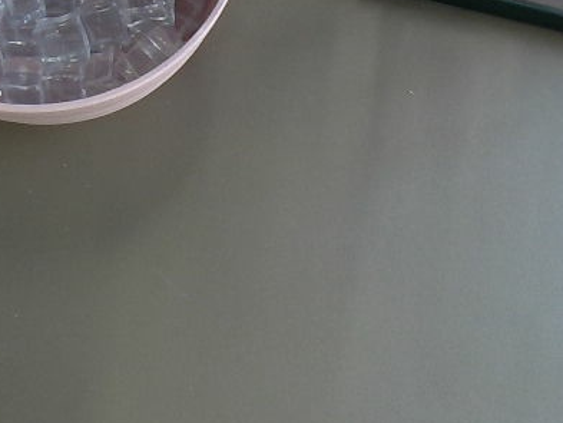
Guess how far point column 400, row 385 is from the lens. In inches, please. 14.9 in
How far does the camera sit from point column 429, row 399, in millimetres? 379 mm
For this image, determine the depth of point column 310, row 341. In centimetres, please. 37.4 cm
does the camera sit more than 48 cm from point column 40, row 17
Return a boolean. false
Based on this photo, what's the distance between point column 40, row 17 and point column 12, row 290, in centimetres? 14.3 cm
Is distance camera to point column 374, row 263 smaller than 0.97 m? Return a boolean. true
